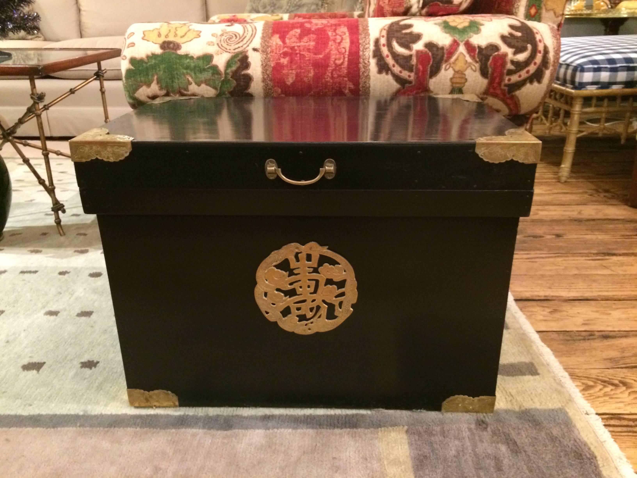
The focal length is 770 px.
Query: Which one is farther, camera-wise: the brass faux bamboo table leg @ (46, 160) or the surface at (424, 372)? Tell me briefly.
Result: the brass faux bamboo table leg @ (46, 160)
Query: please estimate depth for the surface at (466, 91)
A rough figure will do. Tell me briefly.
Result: About 1.4 metres from the camera.
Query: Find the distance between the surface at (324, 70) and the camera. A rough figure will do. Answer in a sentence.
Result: That's 1.4 metres.
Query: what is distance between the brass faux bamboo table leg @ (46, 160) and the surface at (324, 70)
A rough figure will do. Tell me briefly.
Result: Roughly 0.9 metres.
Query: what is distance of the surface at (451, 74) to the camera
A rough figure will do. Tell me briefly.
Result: Close to 1.4 metres.
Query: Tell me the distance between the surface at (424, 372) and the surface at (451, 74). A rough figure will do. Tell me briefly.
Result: 0.6 metres
